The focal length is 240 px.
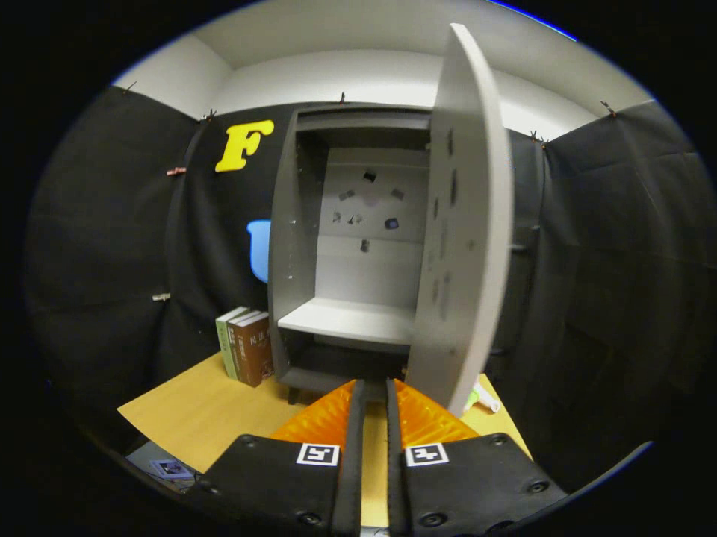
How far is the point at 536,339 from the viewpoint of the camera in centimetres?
84.8

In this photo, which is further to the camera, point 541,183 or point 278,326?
point 541,183

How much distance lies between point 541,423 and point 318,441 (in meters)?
1.26

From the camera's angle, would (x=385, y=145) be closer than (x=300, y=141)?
No

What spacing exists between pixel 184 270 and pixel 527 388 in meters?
1.69

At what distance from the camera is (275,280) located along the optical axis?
53.7 cm

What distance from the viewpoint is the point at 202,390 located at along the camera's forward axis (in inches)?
22.00

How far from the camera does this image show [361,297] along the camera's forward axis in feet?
2.63

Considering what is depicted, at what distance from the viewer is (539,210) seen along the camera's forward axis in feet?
2.81

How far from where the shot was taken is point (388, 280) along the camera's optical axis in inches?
30.63

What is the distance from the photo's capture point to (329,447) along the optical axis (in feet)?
0.21

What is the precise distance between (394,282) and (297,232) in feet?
1.16

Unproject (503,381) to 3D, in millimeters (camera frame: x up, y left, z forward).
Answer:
(-654, -720, 951)

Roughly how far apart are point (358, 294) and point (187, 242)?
799 millimetres

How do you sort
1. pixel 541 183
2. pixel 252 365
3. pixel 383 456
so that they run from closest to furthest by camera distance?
pixel 383 456, pixel 252 365, pixel 541 183

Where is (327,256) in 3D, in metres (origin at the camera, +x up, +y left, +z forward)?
(0.047, 0.102, 0.796)

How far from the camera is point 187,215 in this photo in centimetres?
88.0

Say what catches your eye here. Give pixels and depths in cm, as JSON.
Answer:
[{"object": "grey cabinet", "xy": [350, 246], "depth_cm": 78.0}]
